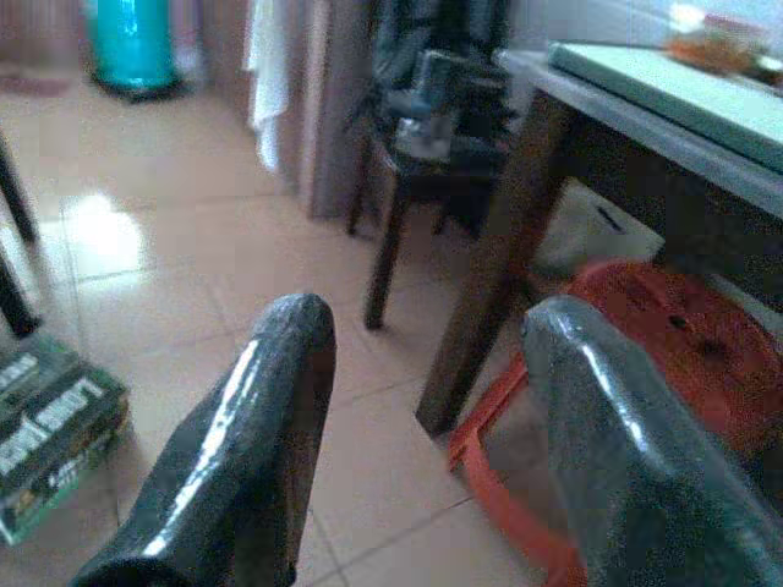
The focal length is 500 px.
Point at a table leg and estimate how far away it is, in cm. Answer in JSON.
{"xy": [534, 176], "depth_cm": 59.4}
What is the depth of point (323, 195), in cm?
134.3
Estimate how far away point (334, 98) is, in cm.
118.5
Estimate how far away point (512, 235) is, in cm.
64.9
